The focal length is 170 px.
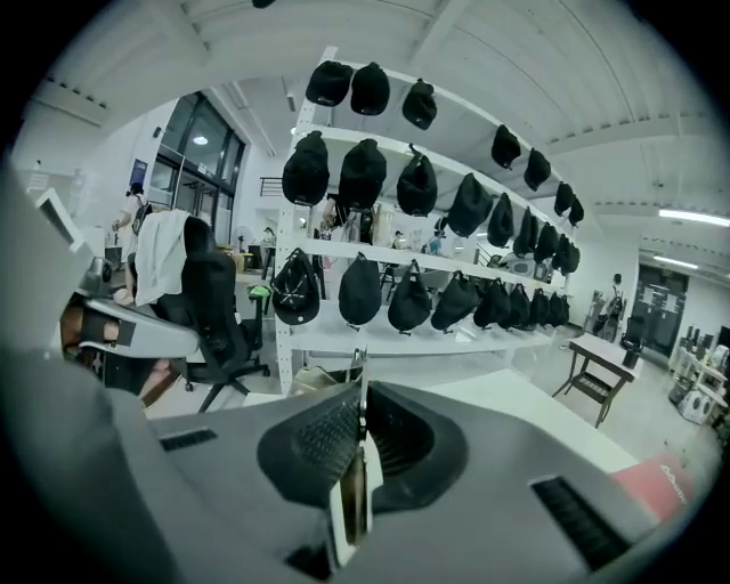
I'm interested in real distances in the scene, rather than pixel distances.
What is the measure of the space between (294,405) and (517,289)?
42.48 inches

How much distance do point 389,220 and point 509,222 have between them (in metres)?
0.56

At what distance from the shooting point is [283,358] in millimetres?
629

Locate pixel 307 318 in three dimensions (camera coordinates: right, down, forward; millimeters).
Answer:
(-217, 79, 586)

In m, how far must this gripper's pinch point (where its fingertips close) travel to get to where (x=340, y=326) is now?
0.68

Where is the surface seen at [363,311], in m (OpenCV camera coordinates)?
(-0.017, 0.049, 0.543)

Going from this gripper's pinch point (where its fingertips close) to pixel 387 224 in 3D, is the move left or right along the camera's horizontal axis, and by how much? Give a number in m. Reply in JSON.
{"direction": "right", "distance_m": 0.073}

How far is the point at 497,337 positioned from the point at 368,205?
1.07 metres

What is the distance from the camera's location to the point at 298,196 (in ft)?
1.60

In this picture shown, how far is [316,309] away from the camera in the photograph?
582 millimetres

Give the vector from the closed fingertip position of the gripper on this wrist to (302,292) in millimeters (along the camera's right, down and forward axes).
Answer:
(-211, -66, 442)

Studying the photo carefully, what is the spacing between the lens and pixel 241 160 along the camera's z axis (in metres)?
4.07

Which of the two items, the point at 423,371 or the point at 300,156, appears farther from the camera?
the point at 423,371

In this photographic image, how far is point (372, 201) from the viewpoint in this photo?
0.56 meters

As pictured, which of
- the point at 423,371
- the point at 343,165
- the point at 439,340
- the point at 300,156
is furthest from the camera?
the point at 423,371

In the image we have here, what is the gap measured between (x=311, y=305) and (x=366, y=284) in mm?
207

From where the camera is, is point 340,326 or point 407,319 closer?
point 407,319

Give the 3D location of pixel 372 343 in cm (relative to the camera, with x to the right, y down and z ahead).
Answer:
(1.5, 19.4, 69.2)

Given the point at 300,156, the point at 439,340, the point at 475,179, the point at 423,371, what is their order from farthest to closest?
the point at 423,371 → the point at 439,340 → the point at 475,179 → the point at 300,156

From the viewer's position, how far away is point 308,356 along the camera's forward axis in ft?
4.27

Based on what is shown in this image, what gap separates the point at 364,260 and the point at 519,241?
0.83 metres

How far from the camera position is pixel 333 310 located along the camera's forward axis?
941mm

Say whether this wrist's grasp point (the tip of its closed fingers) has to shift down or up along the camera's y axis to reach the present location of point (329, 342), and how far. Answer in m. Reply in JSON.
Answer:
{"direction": "down", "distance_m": 0.129}

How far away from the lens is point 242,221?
478.0cm

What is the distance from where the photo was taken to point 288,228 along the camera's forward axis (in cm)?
52.4

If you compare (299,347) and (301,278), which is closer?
(301,278)

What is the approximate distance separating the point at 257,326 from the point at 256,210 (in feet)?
19.22
